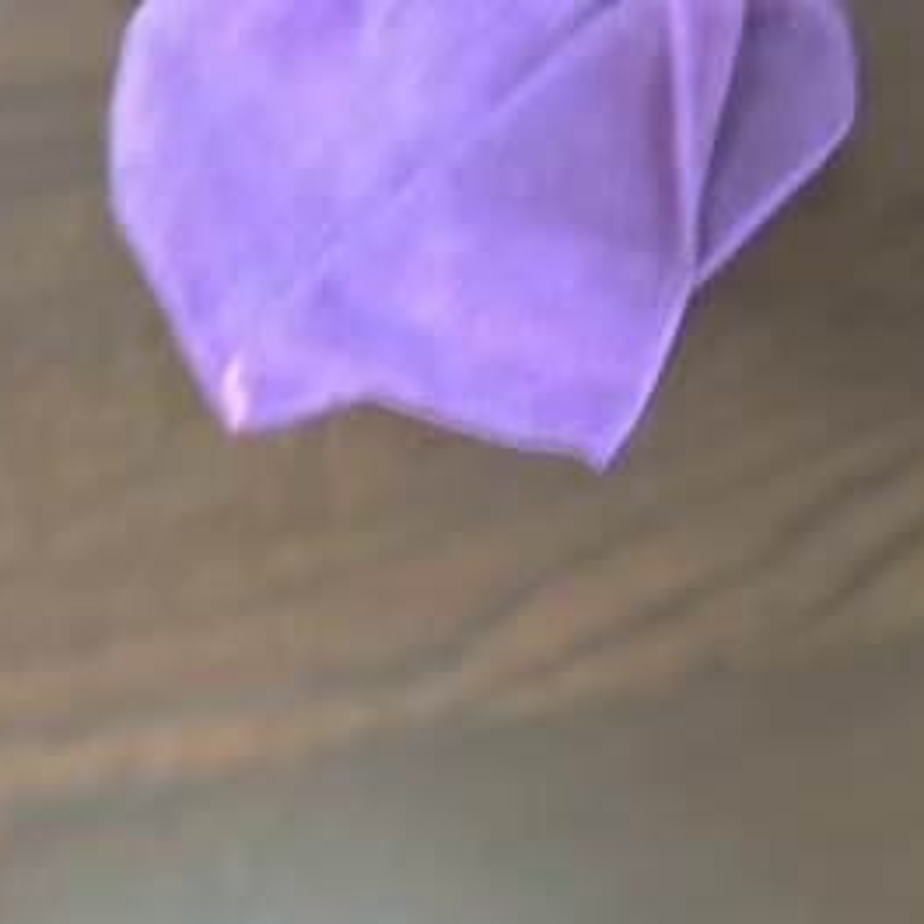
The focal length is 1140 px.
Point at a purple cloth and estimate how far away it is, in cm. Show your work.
Position in the image: (446, 180)
Opposite edges: (127, 232), (750, 232)
Size in pixels = 750 - 127 = 623 px
True size ≈ 18.6 cm
Depth = focal length * true size / size in pixels = 1140 * 18.6 / 623 = 34.0 cm
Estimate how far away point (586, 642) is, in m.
0.328
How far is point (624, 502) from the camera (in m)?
0.333
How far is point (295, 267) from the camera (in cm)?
34.2
